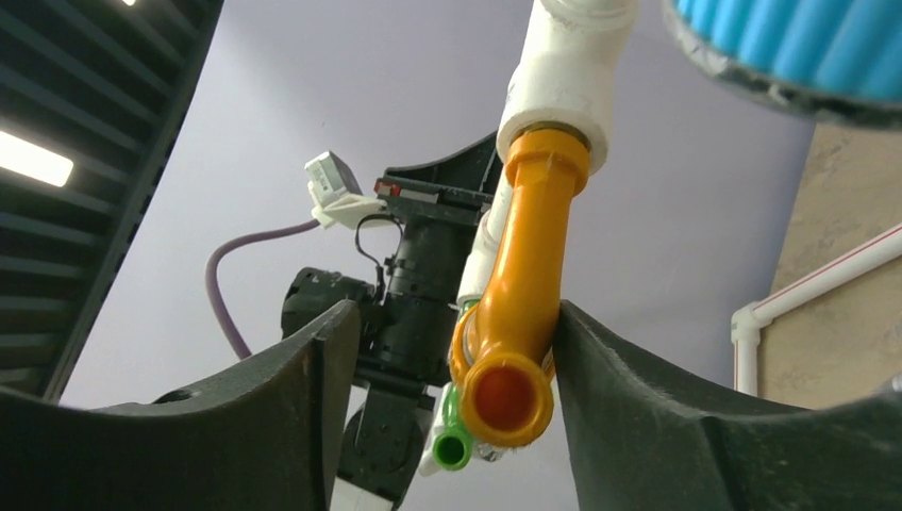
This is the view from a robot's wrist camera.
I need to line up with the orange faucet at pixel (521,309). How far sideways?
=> 18 mm to the right
